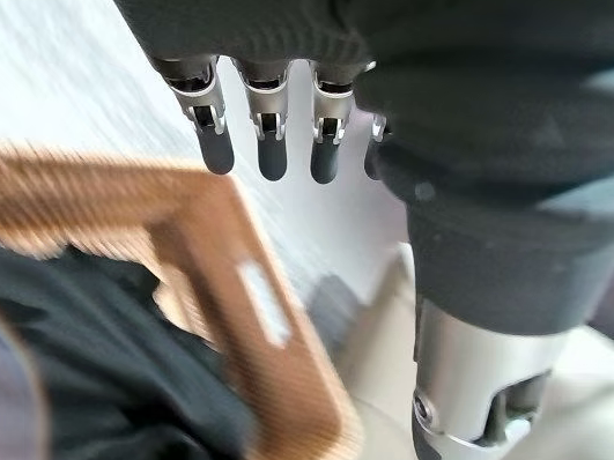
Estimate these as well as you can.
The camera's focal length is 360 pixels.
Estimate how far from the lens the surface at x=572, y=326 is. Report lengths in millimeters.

~69 mm

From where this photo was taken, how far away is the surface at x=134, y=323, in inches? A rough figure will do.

~9 in

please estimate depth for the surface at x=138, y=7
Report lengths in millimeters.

~76 mm

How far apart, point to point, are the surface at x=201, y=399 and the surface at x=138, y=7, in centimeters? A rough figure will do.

~24 cm

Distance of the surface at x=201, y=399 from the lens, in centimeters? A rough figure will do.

~25 cm

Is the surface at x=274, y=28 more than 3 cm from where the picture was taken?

yes

